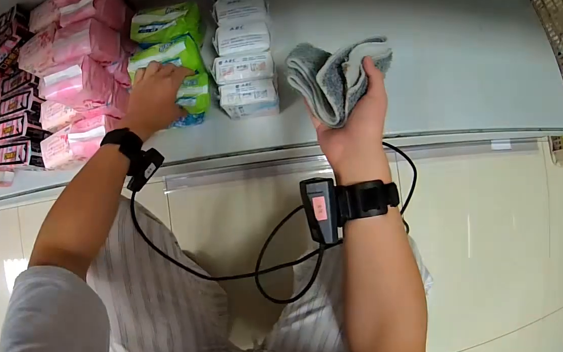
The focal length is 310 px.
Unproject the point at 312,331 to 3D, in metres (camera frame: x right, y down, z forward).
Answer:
(0.048, 0.205, 0.378)

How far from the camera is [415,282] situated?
0.295 metres

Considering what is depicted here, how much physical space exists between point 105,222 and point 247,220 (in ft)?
1.381

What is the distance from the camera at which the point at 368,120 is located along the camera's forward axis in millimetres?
321

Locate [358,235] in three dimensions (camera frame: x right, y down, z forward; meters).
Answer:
(0.081, 0.060, 0.313)

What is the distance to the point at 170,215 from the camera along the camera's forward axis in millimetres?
765

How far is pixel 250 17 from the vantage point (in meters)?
0.530

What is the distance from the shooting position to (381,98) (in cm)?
33.2

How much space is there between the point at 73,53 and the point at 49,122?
0.744 ft

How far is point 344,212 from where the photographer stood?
0.321 m

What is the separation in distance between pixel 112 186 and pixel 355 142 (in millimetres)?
306

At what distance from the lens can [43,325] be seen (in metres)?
0.175

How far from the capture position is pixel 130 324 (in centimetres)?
36.1

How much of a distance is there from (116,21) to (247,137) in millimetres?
357

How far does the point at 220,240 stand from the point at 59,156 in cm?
42.8

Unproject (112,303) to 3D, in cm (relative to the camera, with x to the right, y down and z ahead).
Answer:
(-22.8, 17.4, 35.4)

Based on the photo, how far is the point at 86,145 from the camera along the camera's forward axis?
1.639 feet

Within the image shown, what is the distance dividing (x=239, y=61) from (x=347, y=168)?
0.306 m
